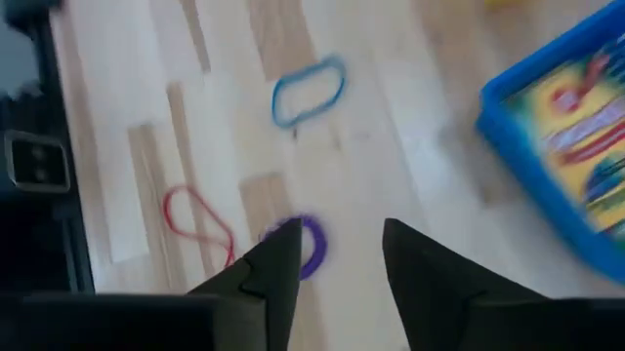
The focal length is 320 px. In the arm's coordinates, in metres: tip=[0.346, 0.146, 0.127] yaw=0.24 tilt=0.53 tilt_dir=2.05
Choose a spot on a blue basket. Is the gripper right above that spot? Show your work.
Blue basket: pixel (600, 29)
Going straight down, the gripper lands at: (351, 227)
Offset right in the picture ≈ 0.160 m
Offset up in the picture ≈ 0.125 m
Picture right, in the arm's axes = (cos(yaw), sin(yaw)) = (cos(0.24), sin(0.24)) = (0.971, 0.238)
Picture up, in the arm's axes = (-sin(yaw), cos(yaw)) = (-0.238, 0.971)
Move = offset right · picture right + offset up · picture up = 0.160 · (0.971, 0.238) + 0.125 · (-0.238, 0.971) = (0.126, 0.159) m
New position = tip + move = (0.346, 0.146) + (0.126, 0.159) = (0.472, 0.305) m
Distance to move = √(0.126² + 0.159²) = 0.203 m
Lined up (within 0.02 m)? 0.203 ≥ 0.02, so no
